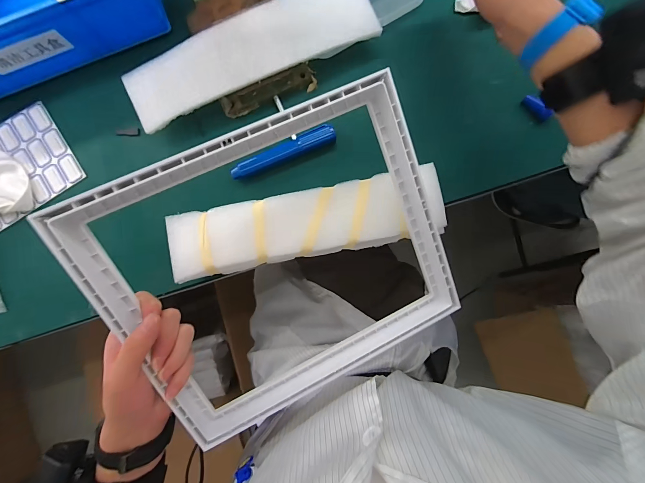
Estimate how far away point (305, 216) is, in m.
0.337
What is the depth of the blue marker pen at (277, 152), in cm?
38.6
